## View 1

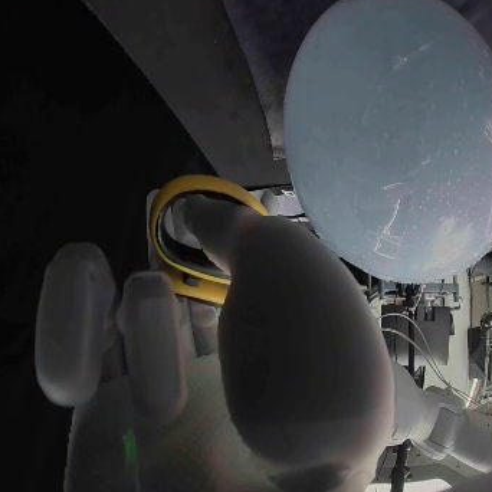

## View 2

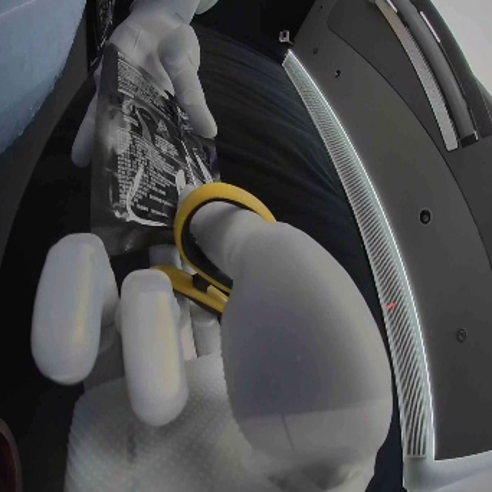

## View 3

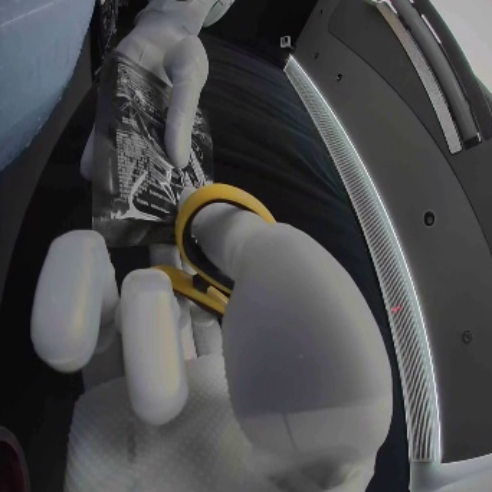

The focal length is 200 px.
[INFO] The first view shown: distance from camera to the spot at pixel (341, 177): 9.5 cm
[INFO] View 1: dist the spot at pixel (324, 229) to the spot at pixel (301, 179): 3.2 cm
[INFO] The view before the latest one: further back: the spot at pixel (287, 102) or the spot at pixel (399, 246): the spot at pixel (287, 102)
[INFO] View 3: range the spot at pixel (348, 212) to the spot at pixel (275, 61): 211.7 cm
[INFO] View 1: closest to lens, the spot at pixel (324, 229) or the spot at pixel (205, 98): the spot at pixel (324, 229)
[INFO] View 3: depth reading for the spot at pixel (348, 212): 140.0 cm
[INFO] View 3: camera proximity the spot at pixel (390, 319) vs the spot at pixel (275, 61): the spot at pixel (390, 319)
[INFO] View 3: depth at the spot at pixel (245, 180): 97.7 cm
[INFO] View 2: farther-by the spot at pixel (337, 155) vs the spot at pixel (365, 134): 21.8 cm
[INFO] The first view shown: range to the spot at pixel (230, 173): 34.8 cm
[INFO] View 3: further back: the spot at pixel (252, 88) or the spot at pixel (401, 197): the spot at pixel (252, 88)
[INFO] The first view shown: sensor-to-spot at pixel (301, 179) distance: 12.5 cm
